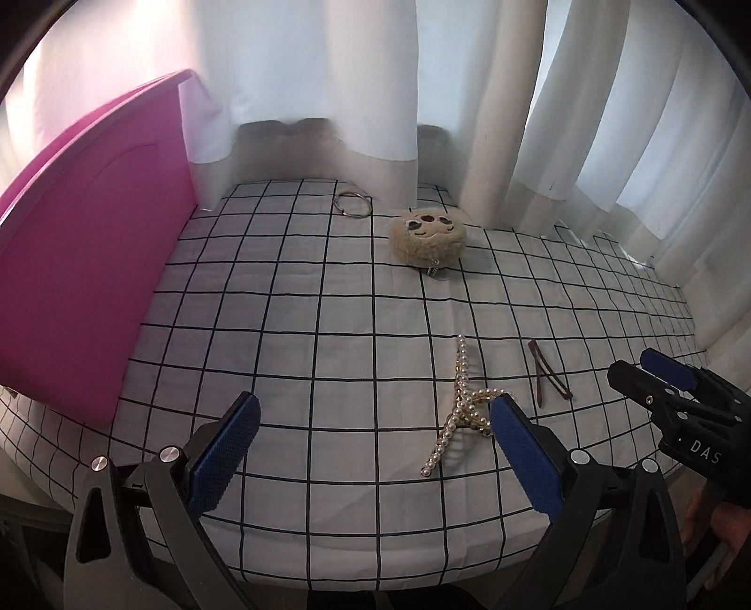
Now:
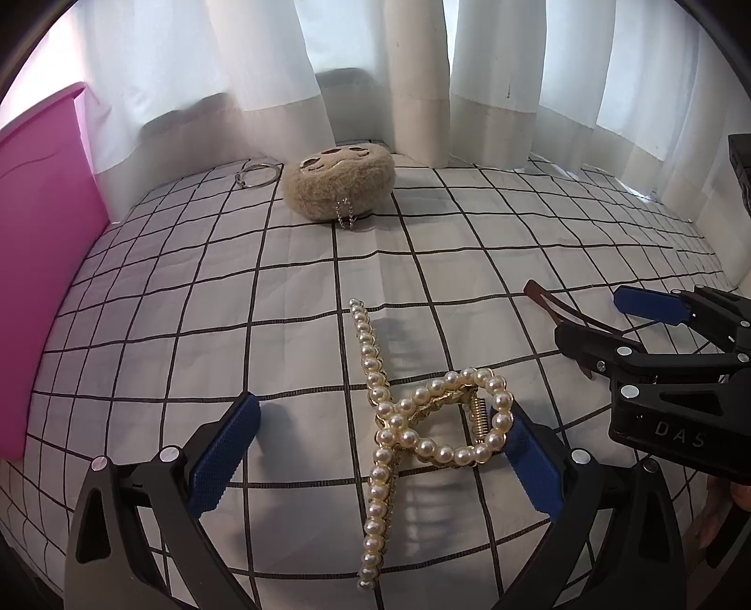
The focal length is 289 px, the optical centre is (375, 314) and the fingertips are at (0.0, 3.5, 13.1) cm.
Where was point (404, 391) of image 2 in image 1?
[471, 384]
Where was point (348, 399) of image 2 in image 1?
[434, 386]
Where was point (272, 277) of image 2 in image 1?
[384, 303]
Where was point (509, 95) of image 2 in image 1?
[551, 188]
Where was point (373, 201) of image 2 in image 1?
[451, 262]
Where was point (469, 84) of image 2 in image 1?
[526, 173]
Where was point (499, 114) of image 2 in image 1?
[540, 199]
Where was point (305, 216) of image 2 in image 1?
[403, 261]
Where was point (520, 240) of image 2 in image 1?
[533, 300]
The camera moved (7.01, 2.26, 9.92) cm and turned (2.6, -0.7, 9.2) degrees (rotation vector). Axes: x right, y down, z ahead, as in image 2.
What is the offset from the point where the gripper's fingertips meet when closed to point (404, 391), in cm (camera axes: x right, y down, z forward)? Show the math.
In image 1: (471, 384)
Lens distortion: too large to triangulate
Depth ≈ 12.0 cm
Right of the camera = (x − centre x) × depth ÷ focal length = (404 − 375) × 12.0 ÷ 289 = 1.2 cm
Down from the camera = (y − centre y) × depth ÷ focal length = (391 − 314) × 12.0 ÷ 289 = 3.2 cm
From the fingertips = (right, down, depth) − fingertips = (1.2, 3.2, 12.0) − (0.0, 3.5, 13.1) = (1.2, -0.3, -1.1) cm
Between the fingers? yes
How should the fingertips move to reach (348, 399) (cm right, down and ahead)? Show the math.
In image 1: (434, 386)
Lens distortion: small
Corrected for the turn = (434, 386) rotated by (-2.6, 0.7, -9.2) degrees = (450, 389)
Shift in x = 450 − 348 = 102 px
Pixels from centre = 450 − 375 = 75 px
Depth = (focal length × move right − pixels from centre × move ahead) ÷ shift = (289 × 7.01 − 75 × 9.92) ÷ 102 = (2025.89 − 744) ÷ 102 = 1281.89 ÷ 102 = 12.6 cm
Right of the camera = (x − centre x) × depth ÷ focal length = (348 − 375) × 12.6 ÷ 289 = -1.2 cm
Down from the camera = (y − centre y) × depth ÷ focal length = (399 − 314) × 12.6 ÷ 289 = 3.7 cm
From the fingertips = (right, down, depth) − fingertips = (-1.2, 3.7, 12.6) − (0.0, 3.5, 13.1) = (-1.2, 0.2, -0.5) cm
Between the fingers? yes
